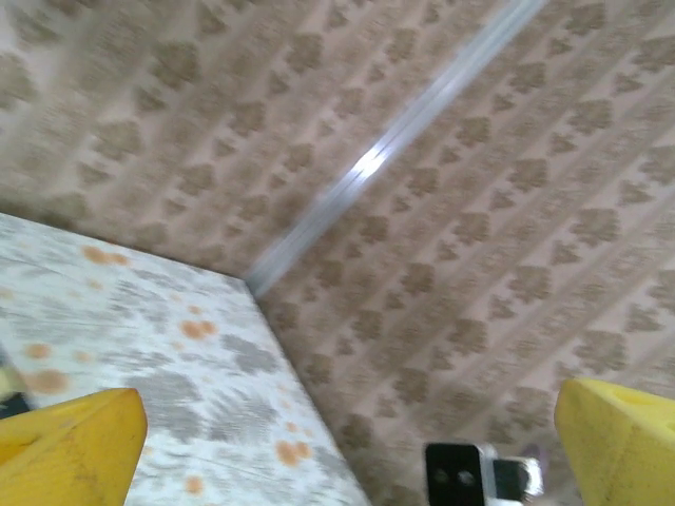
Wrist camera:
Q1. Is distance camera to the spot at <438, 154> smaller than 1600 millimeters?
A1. Yes

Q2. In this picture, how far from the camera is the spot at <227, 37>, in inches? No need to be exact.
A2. 22 inches

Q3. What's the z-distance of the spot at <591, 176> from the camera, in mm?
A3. 667 millimeters

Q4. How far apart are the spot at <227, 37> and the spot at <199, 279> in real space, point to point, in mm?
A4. 428 millimeters

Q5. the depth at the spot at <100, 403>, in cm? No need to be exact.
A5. 8 centimeters

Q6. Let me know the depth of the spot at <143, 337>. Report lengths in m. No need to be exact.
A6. 0.56 meters

